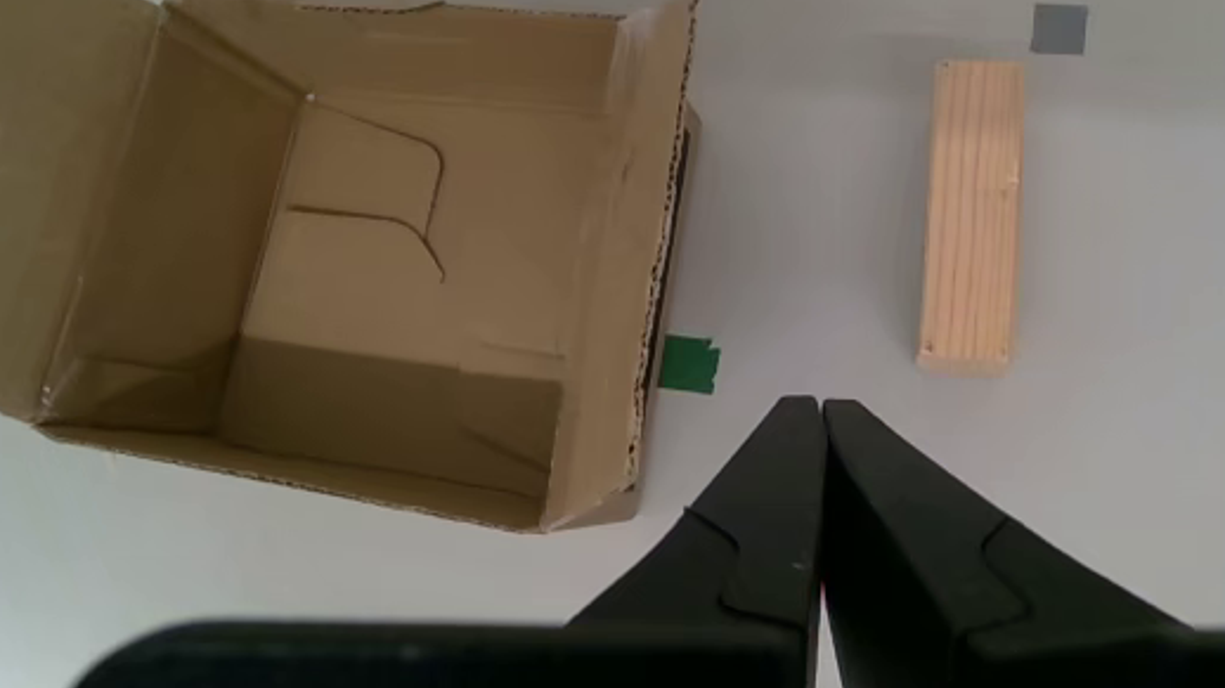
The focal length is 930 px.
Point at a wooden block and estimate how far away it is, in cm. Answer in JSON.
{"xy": [982, 93], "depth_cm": 37.8}
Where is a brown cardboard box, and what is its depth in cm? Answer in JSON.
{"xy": [320, 242], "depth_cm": 48.0}
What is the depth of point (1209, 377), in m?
0.40
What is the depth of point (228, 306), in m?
0.47
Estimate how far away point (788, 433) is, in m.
0.10
